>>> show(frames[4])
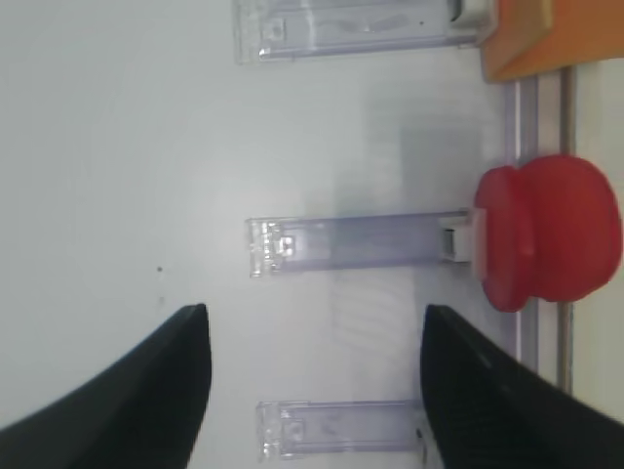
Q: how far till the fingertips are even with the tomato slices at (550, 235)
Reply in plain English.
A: The tomato slices at (550, 235) lies ahead of the gripper tips, along the gripper axis, by 11.9 cm.
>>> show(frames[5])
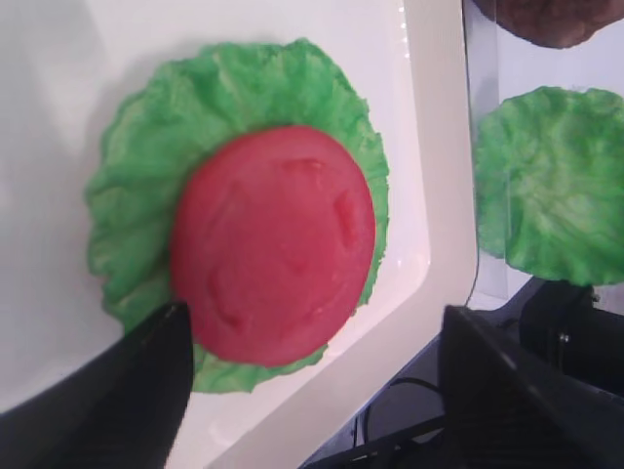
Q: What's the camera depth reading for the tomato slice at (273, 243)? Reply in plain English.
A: From the viewpoint of this photo, the tomato slice at (273, 243) is 14.2 cm away.
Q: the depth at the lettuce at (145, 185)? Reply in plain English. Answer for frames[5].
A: The z-distance from the camera to the lettuce at (145, 185) is 12.8 cm.
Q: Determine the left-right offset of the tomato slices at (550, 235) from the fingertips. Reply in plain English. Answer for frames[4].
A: Taken left-right from the claw, the tomato slices at (550, 235) is located 12.1 cm to the right.
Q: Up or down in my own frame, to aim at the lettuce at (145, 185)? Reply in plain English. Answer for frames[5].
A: In the wrist camera frame, the gripper points at the lettuce at (145, 185) by going up.
